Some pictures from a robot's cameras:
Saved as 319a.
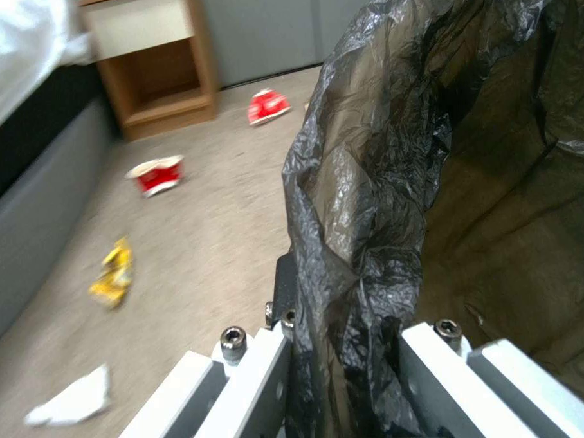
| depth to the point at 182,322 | 65.3 centimeters |
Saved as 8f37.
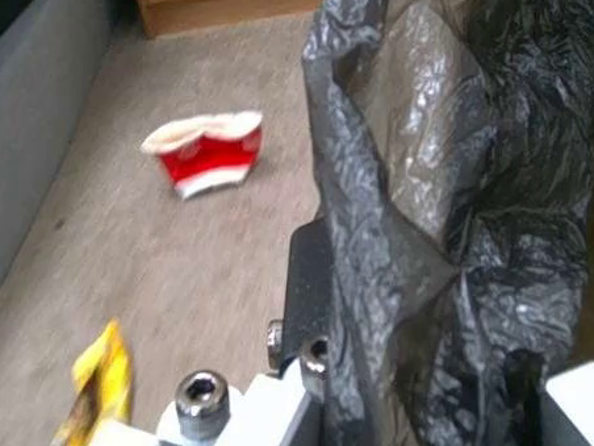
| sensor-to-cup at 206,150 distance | 88.7 centimeters |
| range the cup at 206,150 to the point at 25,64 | 25.0 centimeters |
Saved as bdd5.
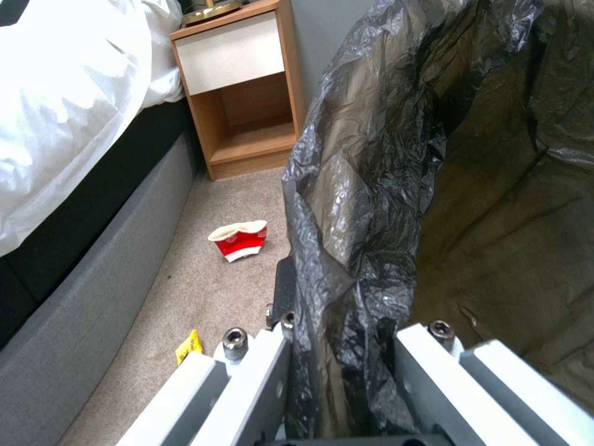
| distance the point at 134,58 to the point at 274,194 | 48.8 centimeters |
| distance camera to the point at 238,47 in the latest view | 97.2 centimeters |
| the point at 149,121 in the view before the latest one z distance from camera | 100.1 centimeters |
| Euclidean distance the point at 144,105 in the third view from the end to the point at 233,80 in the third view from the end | 43.9 centimeters |
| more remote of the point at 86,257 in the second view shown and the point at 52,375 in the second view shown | the point at 86,257 in the second view shown |
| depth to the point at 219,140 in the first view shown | 118.9 centimeters |
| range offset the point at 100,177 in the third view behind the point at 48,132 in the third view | 12.5 centimeters |
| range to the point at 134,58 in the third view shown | 74.7 centimeters |
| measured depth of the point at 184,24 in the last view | 102.4 centimeters |
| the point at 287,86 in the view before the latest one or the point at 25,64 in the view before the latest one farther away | the point at 287,86 in the view before the latest one |
